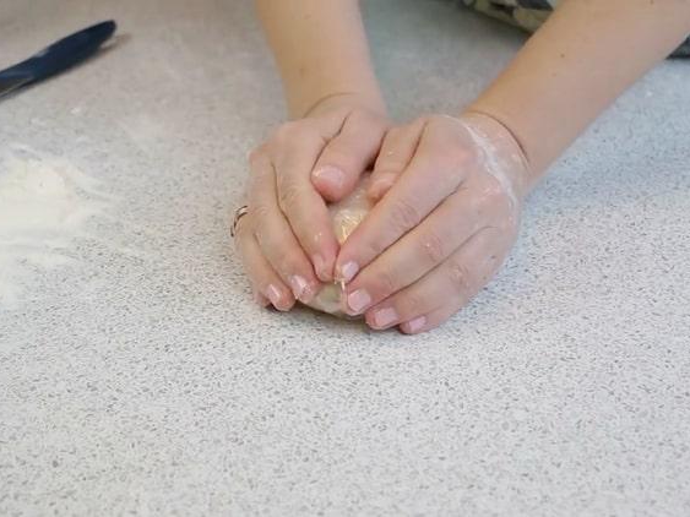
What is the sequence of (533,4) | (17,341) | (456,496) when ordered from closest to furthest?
1. (456,496)
2. (17,341)
3. (533,4)

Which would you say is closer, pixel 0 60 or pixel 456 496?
pixel 456 496

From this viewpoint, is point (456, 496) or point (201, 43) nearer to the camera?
point (456, 496)

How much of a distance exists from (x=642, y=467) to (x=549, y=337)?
0.30 ft

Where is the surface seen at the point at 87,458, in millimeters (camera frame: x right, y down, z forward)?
(-121, 95, 431)

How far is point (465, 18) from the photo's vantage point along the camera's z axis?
2.76ft

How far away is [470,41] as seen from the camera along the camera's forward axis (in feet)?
2.65

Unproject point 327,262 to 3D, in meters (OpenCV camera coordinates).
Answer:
(-0.01, 0.00, 0.47)

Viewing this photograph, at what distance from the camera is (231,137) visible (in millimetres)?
686

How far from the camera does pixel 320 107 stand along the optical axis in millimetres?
585

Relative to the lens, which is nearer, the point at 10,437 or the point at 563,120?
the point at 10,437

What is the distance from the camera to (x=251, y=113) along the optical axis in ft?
2.36

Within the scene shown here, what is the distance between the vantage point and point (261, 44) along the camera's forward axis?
2.68 ft

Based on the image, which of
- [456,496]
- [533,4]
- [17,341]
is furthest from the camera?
[533,4]

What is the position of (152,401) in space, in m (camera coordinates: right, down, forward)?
(-0.10, 0.07, 0.46)

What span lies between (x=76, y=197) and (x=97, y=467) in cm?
25

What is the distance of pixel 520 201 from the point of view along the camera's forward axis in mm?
539

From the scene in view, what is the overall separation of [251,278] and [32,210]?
186mm

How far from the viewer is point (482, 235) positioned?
50cm

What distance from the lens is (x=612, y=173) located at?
0.63 meters

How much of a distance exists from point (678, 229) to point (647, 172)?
0.07m

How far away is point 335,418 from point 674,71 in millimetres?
462

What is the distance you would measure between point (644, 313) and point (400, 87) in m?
0.31
